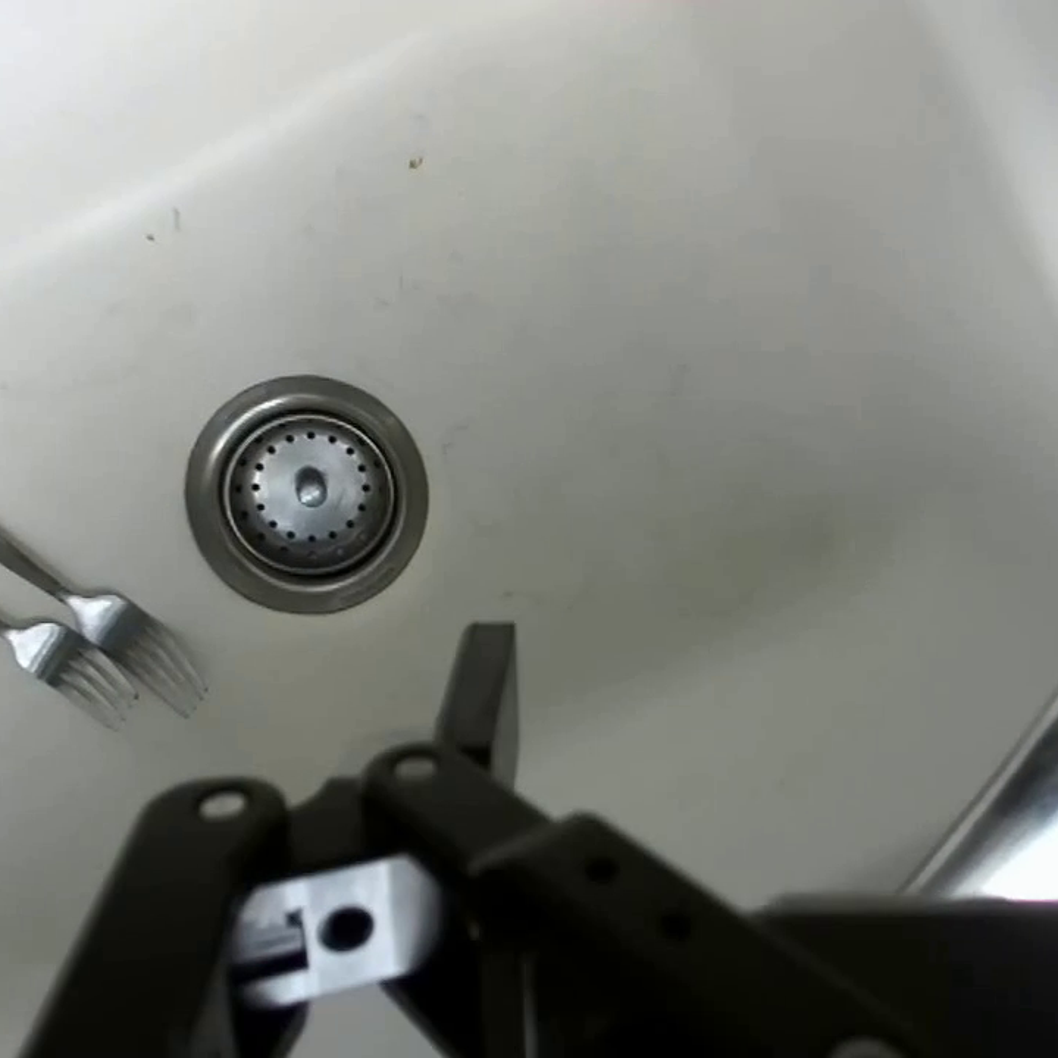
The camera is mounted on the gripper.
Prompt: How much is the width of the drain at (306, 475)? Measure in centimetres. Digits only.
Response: 11.3

